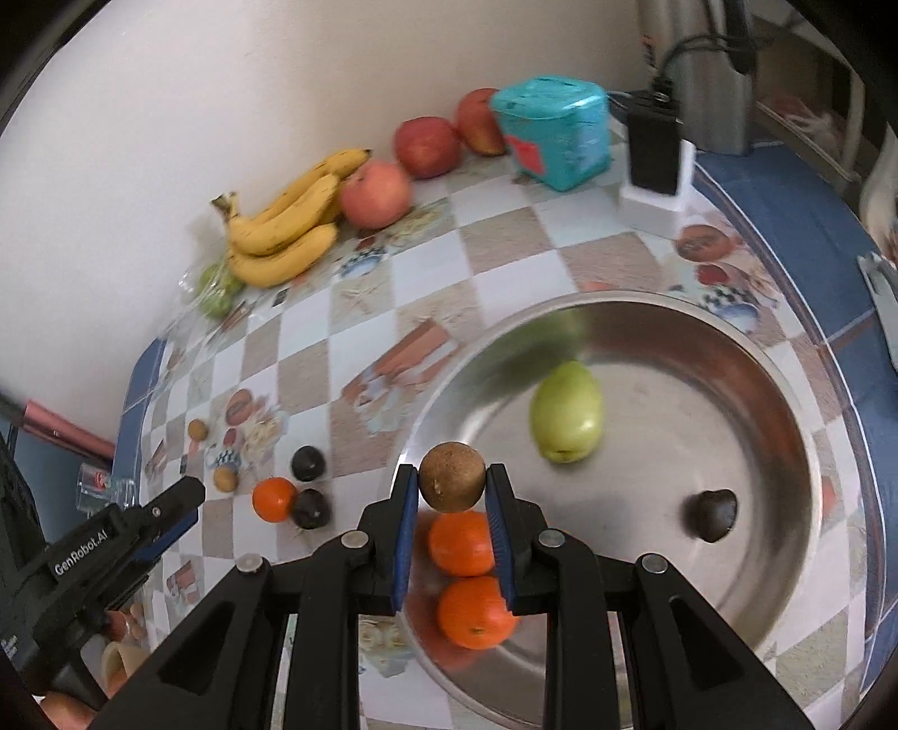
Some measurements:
To help a person at the camera spot the brown kiwi-like fruit located at (x=452, y=475), should I tell them it's right or left of the dark fruit located at (x=711, y=514)? -> left
Measuring horizontal pixel position from the image's left edge, is the dark fruit located at (x=711, y=514) nearer to that edge than the brown kiwi-like fruit located at (x=452, y=475)? -> no
If the charger's image x-coordinate (increasing rightward) were mistakenly reported using the dark fruits's, would the value be too small or too large? -> too small
After turning the printed photo 180 degrees, which side of the dark fruits is the charger on, right or left? -> left
